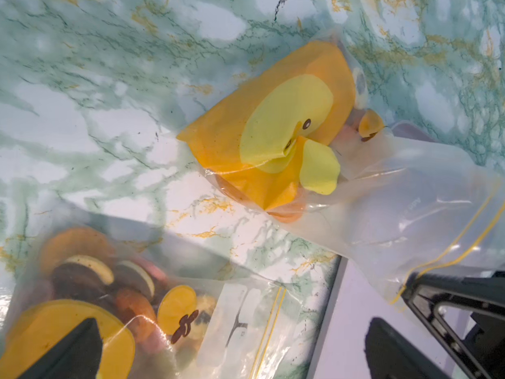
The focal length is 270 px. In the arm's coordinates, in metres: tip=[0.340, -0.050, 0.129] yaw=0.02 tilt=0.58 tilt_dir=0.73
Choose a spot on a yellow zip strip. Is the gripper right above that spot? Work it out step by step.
Yellow zip strip: at (253, 369)
Spot straight below the gripper: (155, 236)
Offset right in the image ~ 0.083 m
Offset up in the image ~ -0.128 m
Image right, in the arm's axes = (cos(yaw), sin(yaw)) = (cos(0.02), sin(0.02)) = (1.000, 0.020)
Image up, in the arm's axes = (-sin(yaw), cos(yaw)) = (-0.020, 1.000)
Move = offset right * image right + offset up * image up = 0.083 * (1.000, 0.020) + (-0.128) * (-0.020, 1.000) = (0.086, -0.126) m
Goal = tip + move = (0.340, -0.050) + (0.086, -0.126) = (0.426, -0.176) m
Distance to move = sqrt(0.086**2 + (-0.126)**2) = 0.153 m
Lined up (within 0.02 m)? 0.153 >= 0.02, so no
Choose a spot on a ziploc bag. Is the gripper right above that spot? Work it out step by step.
Ziploc bag: at (196, 337)
Spot straight below the gripper: (155, 236)
Offset right in the image ~ 0.021 m
Offset up in the image ~ -0.063 m
Image right, in the arm's axes = (cos(yaw), sin(yaw)) = (cos(0.02), sin(0.02)) = (1.000, 0.020)
Image up, in the arm's axes = (-sin(yaw), cos(yaw)) = (-0.020, 1.000)
Move = offset right * image right + offset up * image up = 0.021 * (1.000, 0.020) + (-0.063) * (-0.020, 1.000) = (0.022, -0.063) m
Goal = tip + move = (0.340, -0.050) + (0.022, -0.063) = (0.362, -0.113) m
Distance to move = sqrt(0.022**2 + (-0.063)**2) = 0.067 m
Lined up (within 0.02 m)? 0.067 >= 0.02, so no
